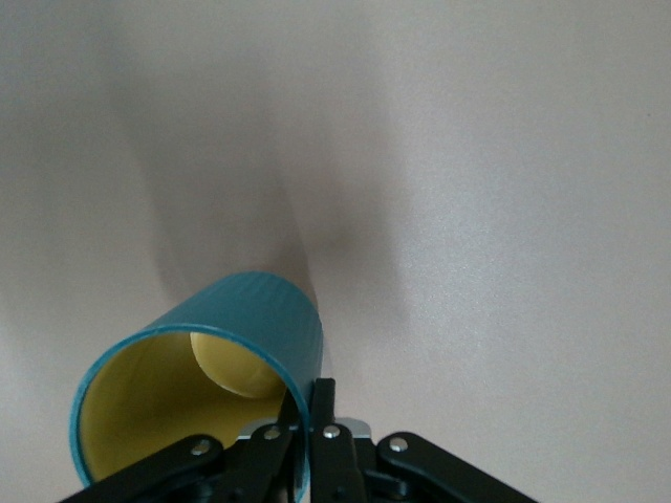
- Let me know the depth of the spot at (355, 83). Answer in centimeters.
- 22 cm.
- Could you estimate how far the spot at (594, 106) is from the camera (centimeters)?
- 21 cm.
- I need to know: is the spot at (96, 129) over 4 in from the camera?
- Yes.
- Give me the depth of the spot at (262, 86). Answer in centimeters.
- 23 cm.
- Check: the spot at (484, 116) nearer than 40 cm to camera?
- Yes.
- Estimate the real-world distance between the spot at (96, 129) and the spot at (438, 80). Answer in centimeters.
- 20 cm.
